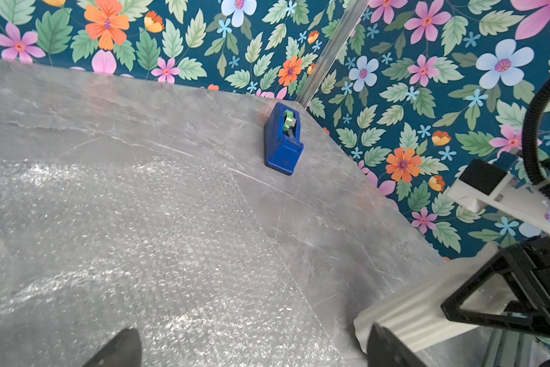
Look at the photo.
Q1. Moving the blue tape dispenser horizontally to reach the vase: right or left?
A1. right

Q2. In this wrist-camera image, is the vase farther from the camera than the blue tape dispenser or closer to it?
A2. closer

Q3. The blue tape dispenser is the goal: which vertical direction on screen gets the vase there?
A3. up

